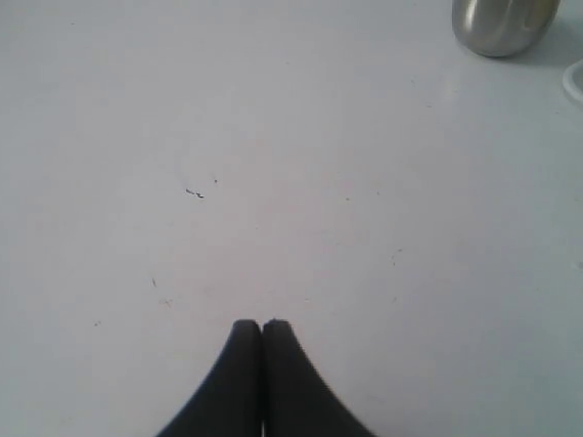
[request] fingers -> the small shiny steel cup: lateral, vertical, depth (centimetres)?
[reply] right by 17.1 centimetres / up by 7.5 centimetres / forward by 28.9 centimetres
